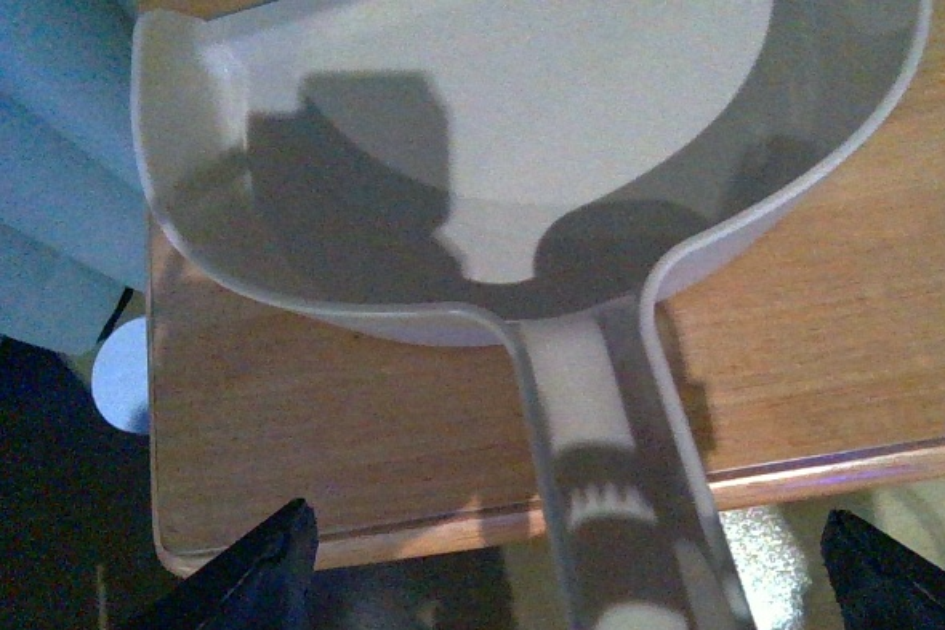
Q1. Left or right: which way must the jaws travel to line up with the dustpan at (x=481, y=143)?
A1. left

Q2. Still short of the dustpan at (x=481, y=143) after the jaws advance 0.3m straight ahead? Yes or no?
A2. no

